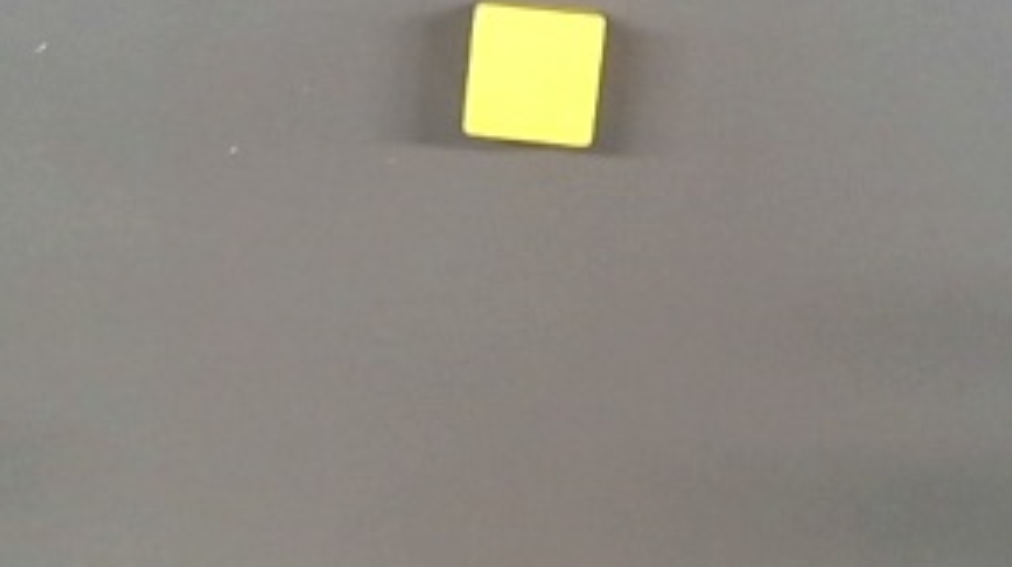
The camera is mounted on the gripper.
**how wide the yellow block is? Tell me briefly.**
Close to 1.9 inches.

